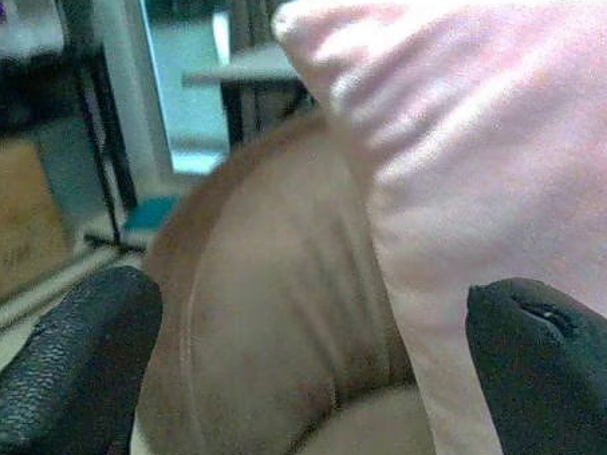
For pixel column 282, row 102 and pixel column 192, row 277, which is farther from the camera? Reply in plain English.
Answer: Probably pixel column 282, row 102.
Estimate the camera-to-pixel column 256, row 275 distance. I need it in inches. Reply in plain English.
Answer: Close to 23.2 in.
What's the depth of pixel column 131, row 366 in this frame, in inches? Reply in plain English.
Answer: Somewhere near 3.3 in.
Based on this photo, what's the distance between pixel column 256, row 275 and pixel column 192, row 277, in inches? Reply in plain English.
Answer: Estimated: 2.9 in.
